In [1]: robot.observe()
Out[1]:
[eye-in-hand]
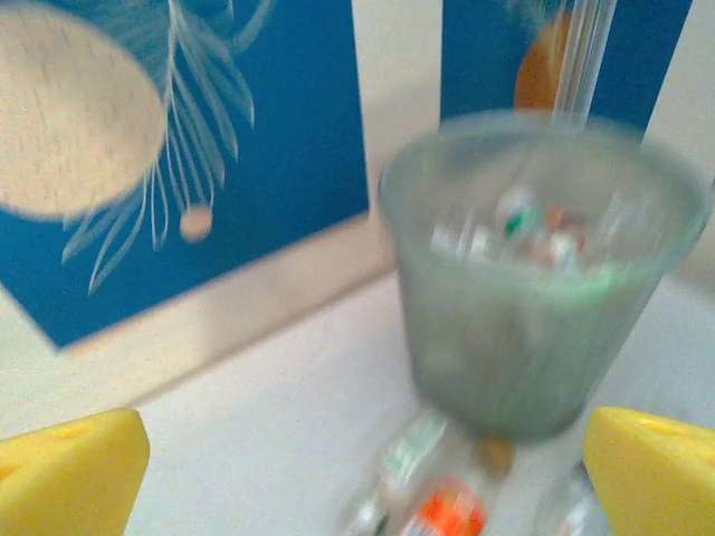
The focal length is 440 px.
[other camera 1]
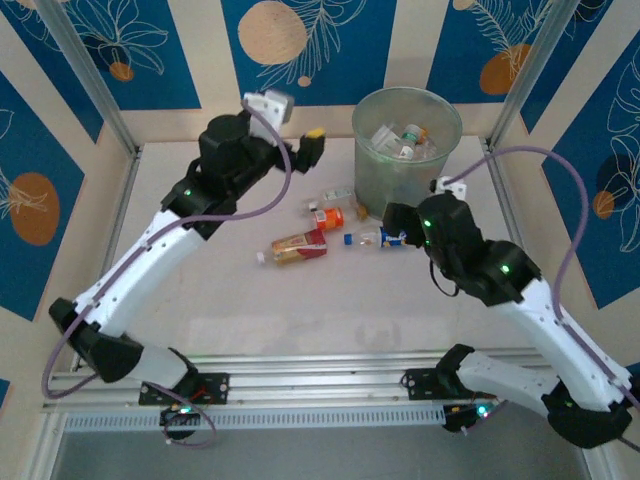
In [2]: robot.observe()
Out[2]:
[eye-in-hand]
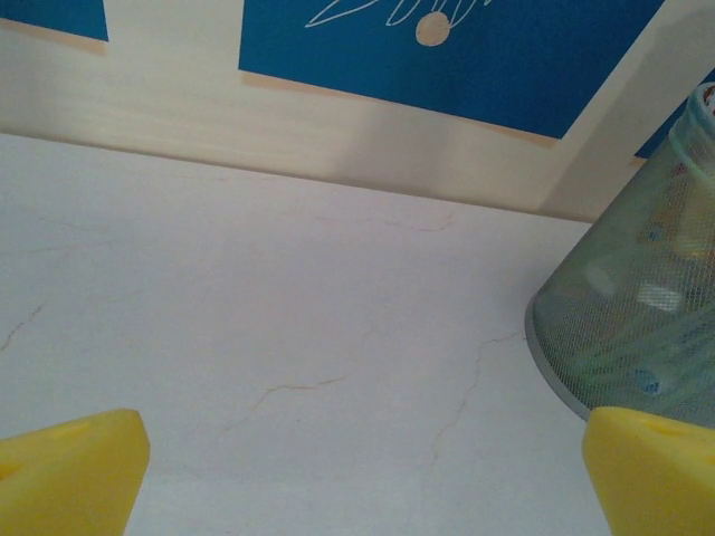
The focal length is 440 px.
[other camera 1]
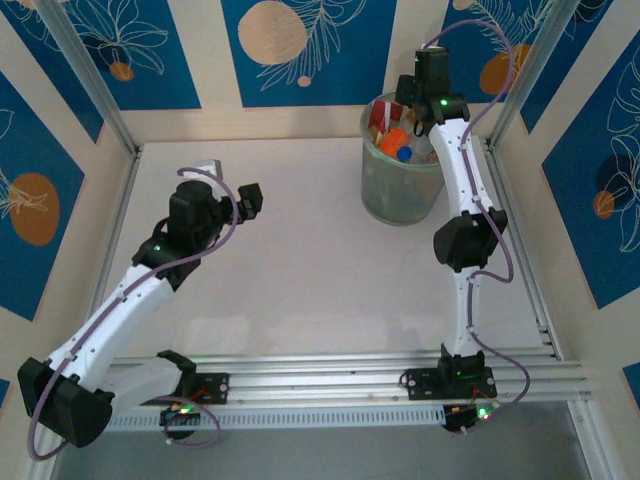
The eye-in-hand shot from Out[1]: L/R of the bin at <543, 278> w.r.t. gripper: right
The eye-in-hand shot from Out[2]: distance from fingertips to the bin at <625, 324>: 35.9 cm
